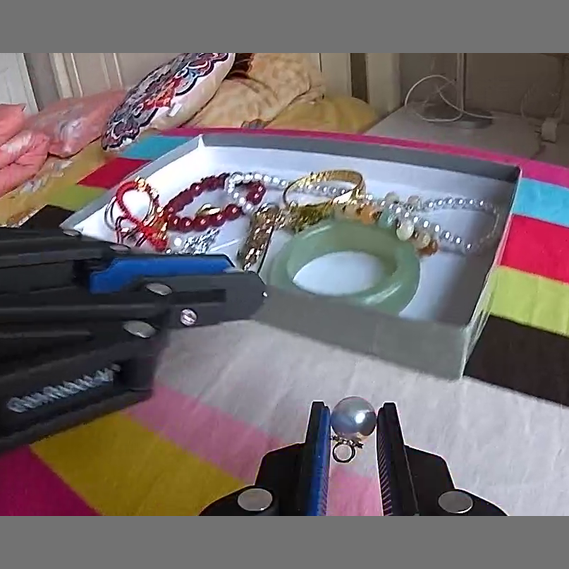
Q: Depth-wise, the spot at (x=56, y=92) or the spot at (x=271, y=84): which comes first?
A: the spot at (x=271, y=84)
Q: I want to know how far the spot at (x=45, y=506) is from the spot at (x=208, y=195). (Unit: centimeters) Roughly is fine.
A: 26 cm
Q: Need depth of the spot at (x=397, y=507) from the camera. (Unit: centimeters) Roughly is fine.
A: 7 cm
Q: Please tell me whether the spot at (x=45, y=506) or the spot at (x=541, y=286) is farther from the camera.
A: the spot at (x=541, y=286)
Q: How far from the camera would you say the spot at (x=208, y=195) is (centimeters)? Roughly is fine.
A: 35 cm
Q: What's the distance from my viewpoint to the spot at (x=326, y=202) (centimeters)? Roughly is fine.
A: 31 cm
